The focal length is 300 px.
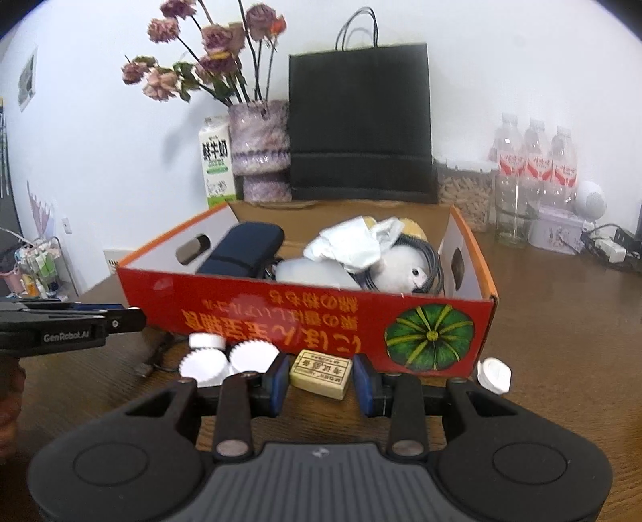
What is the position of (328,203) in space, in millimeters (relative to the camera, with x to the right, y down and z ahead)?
(8, -116, 390)

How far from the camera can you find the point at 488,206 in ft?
1.445

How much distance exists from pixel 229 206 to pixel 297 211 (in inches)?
4.26

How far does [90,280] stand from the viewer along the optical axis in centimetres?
121.7

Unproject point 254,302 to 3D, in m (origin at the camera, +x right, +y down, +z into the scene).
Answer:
(-0.048, 0.009, 0.207)

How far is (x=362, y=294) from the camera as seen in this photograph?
0.179 metres

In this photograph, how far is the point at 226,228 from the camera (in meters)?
0.413

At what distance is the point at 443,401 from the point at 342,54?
53.7 cm

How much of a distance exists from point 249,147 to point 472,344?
0.508m

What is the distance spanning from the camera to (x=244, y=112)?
1.559ft

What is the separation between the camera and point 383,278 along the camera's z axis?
0.883 feet

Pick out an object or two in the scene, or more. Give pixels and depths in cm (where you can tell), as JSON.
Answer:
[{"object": "white flip lid", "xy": [494, 374], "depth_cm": 17.9}, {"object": "black paper bag", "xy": [361, 124], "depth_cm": 44.5}, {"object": "red cardboard box", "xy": [304, 317], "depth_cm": 20.1}, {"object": "black cable", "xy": [157, 357]}]

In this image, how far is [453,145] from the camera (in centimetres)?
49.9

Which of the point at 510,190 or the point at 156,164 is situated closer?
the point at 510,190

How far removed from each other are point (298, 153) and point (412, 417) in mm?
522

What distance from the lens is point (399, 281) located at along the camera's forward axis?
0.267 metres

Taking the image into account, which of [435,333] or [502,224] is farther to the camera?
[502,224]

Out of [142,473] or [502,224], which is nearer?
[142,473]
